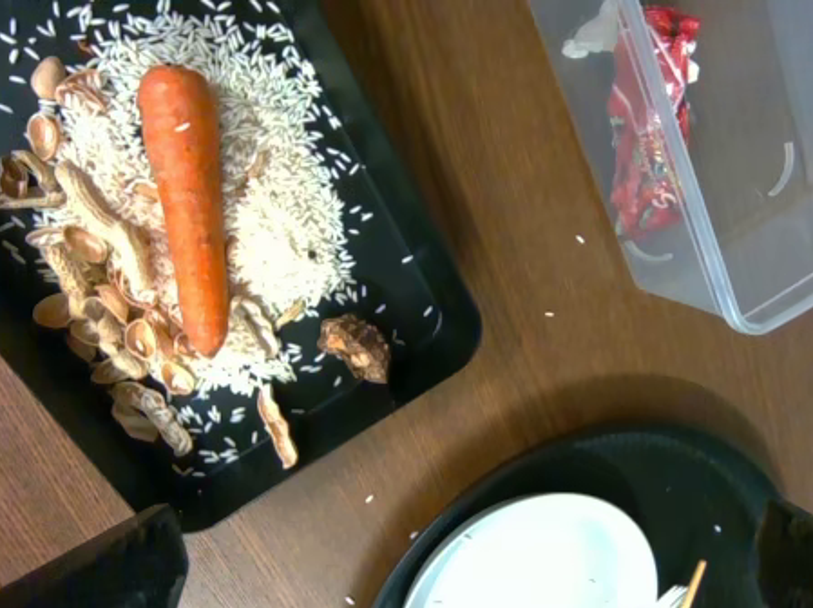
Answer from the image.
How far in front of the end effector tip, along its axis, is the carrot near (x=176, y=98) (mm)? Around 196 mm.
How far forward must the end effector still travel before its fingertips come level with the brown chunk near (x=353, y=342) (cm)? Around 20.1 cm.
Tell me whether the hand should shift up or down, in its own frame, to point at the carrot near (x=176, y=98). Up.
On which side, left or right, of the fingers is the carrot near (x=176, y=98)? Left.
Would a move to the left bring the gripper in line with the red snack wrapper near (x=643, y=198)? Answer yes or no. No.
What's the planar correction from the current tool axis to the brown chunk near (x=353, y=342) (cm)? Left: 6.2 cm, down: 7.0 cm.
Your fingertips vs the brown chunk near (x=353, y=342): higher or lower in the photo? Lower.
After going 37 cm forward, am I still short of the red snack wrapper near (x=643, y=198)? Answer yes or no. No.
